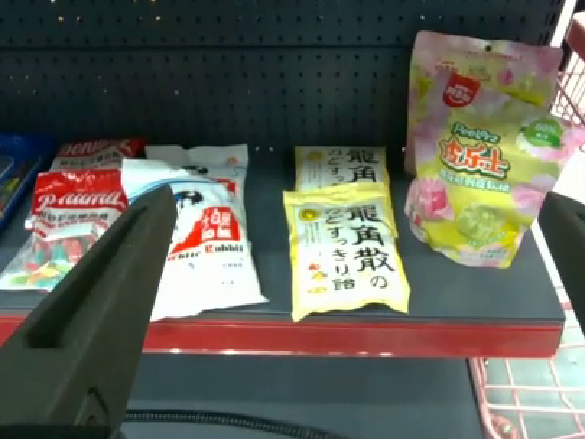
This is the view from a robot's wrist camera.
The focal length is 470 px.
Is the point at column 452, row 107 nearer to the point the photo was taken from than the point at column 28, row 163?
Yes
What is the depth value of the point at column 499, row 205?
Around 42.1 cm
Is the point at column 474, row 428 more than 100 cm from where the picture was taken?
No
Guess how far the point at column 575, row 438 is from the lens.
Around 63.3 cm
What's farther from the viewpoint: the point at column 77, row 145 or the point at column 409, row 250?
The point at column 77, row 145
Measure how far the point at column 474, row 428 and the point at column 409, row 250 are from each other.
Around 33.2 cm
